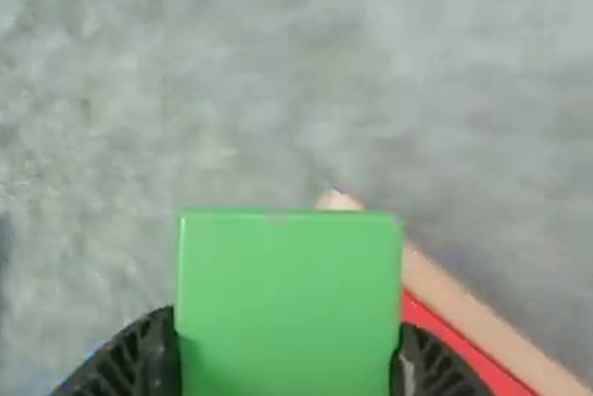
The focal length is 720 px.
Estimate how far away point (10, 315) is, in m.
0.205
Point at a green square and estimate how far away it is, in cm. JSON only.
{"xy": [286, 293], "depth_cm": 12.1}
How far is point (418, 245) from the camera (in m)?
0.213
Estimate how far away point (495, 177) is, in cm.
21.4
